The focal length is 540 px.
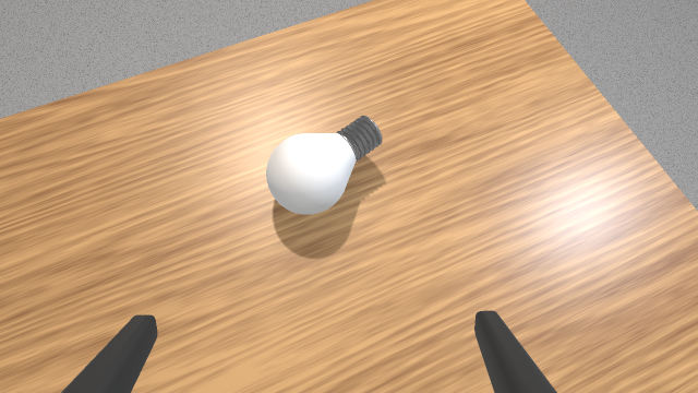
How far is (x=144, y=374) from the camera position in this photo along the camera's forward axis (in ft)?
1.104

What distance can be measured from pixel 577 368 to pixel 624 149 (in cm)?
18.3

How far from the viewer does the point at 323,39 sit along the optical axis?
46.5cm

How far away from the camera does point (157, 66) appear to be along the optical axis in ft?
4.853

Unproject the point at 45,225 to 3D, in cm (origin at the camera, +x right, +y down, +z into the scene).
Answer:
(-21.3, 2.0, 37.8)

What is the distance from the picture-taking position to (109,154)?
0.405m

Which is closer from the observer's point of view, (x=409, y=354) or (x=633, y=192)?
(x=409, y=354)

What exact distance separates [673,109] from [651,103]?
60 mm

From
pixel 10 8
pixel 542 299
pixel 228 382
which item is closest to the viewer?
pixel 228 382

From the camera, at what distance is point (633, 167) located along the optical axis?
1.381 feet

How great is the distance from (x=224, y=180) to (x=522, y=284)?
0.227 metres

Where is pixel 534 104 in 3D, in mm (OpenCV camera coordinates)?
(153, -76, 444)

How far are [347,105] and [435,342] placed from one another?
0.196m

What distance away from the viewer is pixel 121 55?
4.889ft

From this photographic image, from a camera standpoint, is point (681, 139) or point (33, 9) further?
point (33, 9)

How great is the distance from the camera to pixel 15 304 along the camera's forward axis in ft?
1.157

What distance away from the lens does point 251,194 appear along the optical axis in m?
0.396
